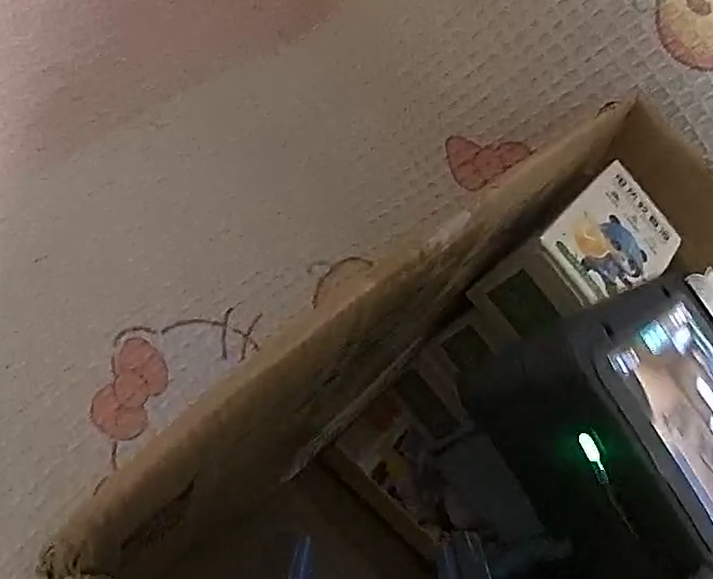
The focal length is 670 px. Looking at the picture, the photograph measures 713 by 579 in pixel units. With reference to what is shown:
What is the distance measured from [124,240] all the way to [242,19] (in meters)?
0.146

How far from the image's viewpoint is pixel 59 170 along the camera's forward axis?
1.092ft

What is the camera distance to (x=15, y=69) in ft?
0.969

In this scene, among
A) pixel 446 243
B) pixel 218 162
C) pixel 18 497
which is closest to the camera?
pixel 446 243

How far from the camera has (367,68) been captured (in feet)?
1.375

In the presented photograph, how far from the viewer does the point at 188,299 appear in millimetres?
334

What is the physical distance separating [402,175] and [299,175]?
0.067 meters

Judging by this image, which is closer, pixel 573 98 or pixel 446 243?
pixel 446 243

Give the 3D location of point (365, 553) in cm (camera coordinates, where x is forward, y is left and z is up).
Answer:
(29.2, -0.4, -12.2)

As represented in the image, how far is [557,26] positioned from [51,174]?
27.6 centimetres

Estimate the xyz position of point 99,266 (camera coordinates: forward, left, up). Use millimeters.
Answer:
(326, 132, 15)

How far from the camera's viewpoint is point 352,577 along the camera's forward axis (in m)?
0.285

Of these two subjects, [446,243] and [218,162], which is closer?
[446,243]

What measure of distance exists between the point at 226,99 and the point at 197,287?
122 mm

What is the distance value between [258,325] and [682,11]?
0.264 m

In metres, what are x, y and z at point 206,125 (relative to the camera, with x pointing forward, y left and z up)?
(0.379, 0.088, 0.098)

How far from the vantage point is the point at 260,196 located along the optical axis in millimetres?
377

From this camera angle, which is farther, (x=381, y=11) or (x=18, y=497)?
(x=381, y=11)

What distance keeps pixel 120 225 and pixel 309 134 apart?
13.1 cm

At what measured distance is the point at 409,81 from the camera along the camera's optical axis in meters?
0.414

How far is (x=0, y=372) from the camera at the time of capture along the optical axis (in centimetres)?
28.3

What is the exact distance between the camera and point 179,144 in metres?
0.369

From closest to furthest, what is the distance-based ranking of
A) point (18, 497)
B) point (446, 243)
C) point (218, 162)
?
1. point (446, 243)
2. point (18, 497)
3. point (218, 162)
